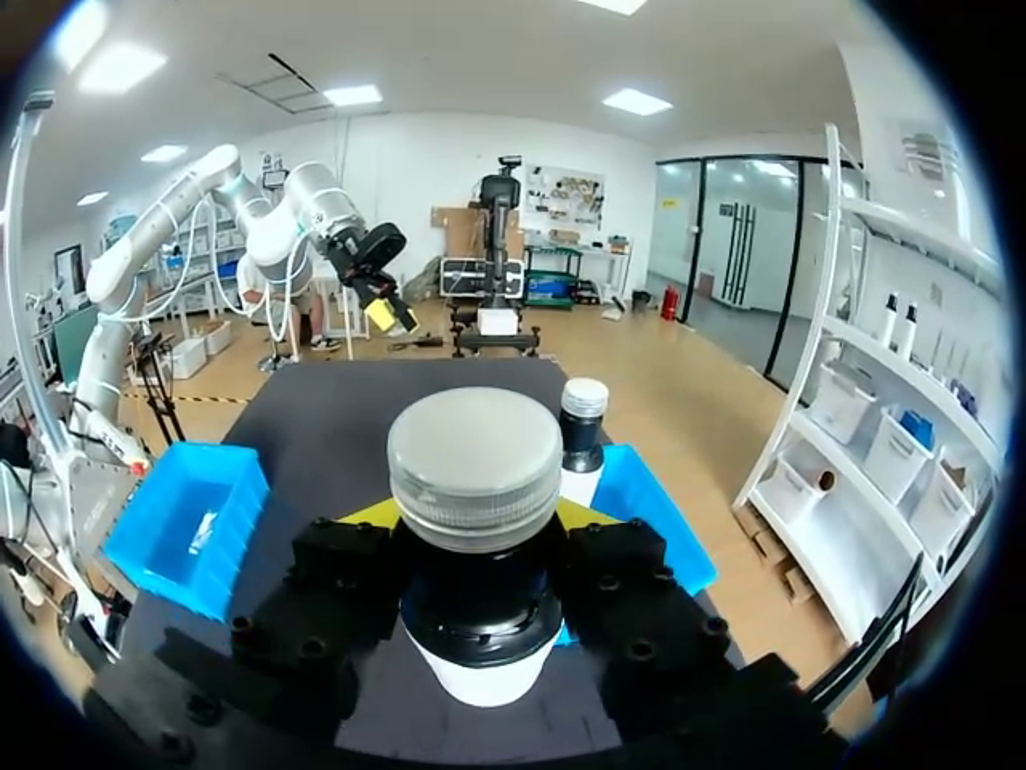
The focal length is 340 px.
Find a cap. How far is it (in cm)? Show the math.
Position in the image: (475, 453)
Edges: (390, 470), (560, 470)
Size in the image = 560 − 390 = 170 px
Physical size ≈ 4.0 cm
Distance from the camera = focal length × physical size ÷ size in the image = 340 × 4.0 ÷ 170 = 8.0 cm
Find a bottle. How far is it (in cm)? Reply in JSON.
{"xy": [585, 397], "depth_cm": 27.7}
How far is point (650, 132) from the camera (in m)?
3.248
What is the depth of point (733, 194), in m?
2.704
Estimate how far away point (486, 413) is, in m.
0.086
